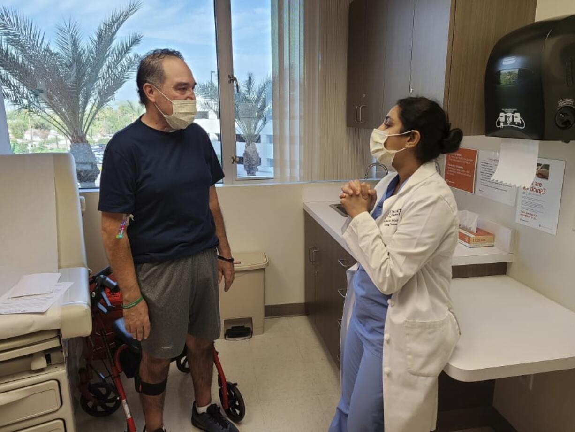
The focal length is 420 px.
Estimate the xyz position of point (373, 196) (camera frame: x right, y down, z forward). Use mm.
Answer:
(282, -65, 1384)

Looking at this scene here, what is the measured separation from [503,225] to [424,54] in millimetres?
818

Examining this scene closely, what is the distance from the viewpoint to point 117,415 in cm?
208

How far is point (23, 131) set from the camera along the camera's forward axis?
267 cm

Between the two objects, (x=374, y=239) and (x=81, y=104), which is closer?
(x=374, y=239)

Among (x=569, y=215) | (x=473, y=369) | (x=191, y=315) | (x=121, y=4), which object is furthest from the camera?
(x=121, y=4)

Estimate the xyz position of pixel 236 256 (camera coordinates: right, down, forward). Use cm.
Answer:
(-34, 27, 280)

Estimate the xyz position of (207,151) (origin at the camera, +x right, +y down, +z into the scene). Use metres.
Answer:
(-0.34, -0.27, 1.78)

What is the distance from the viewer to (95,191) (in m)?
2.64

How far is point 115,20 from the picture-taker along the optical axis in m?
2.62

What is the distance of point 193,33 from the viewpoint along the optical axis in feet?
9.00

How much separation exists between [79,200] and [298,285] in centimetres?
156

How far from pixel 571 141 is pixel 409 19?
0.97 metres

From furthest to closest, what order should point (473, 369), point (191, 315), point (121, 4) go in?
point (121, 4), point (191, 315), point (473, 369)

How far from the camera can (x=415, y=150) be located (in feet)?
4.18

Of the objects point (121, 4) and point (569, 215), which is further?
point (121, 4)

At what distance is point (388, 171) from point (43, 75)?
227 centimetres

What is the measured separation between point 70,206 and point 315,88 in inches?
66.7

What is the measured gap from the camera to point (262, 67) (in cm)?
282

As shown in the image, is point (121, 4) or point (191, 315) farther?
point (121, 4)

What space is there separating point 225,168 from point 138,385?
1.57m

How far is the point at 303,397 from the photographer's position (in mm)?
2193

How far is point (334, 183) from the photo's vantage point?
294 centimetres
